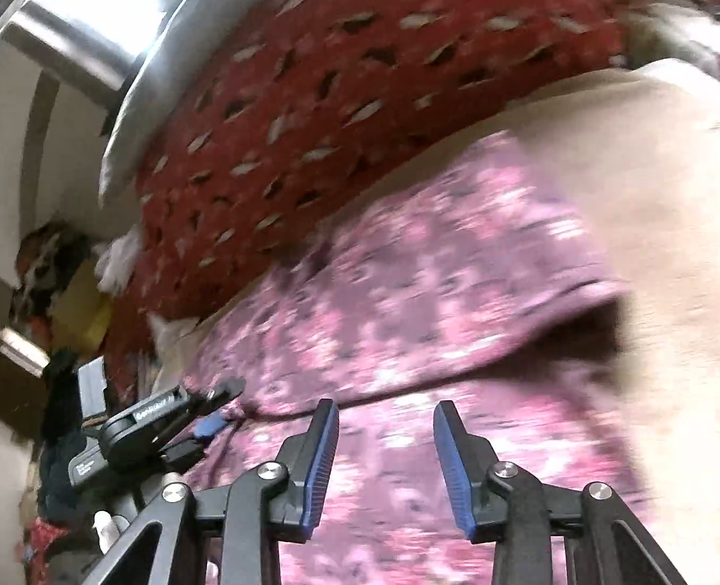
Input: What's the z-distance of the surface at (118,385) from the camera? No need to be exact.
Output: Along the camera's viewing axis, the surface at (118,385) is 751mm out.
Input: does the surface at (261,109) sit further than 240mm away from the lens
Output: yes
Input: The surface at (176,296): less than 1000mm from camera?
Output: yes
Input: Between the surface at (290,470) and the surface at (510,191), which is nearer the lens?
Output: For the surface at (510,191) versus the surface at (290,470), closer to the camera is the surface at (290,470).
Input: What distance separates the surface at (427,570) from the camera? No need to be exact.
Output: The surface at (427,570) is at a depth of 106mm.
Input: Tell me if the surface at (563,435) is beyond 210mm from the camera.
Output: no
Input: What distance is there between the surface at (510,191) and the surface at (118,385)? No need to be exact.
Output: Between the surface at (510,191) and the surface at (118,385), the distance is 1047mm.
